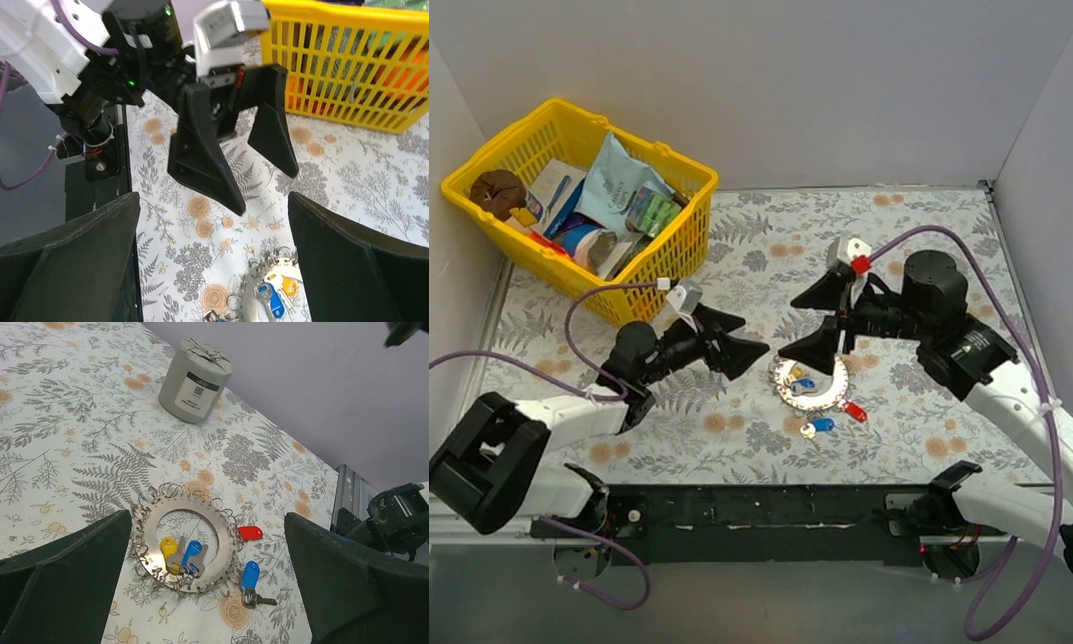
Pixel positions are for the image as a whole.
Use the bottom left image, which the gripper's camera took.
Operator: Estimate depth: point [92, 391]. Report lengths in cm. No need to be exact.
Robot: about 44 cm
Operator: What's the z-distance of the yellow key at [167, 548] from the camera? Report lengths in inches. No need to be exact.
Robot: about 13 in
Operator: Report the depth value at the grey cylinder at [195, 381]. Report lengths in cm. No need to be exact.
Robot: about 45 cm
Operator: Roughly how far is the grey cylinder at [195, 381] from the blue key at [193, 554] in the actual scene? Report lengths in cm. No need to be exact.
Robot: about 29 cm
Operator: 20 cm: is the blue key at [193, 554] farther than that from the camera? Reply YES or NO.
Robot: YES
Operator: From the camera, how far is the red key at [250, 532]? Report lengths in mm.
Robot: about 395 mm
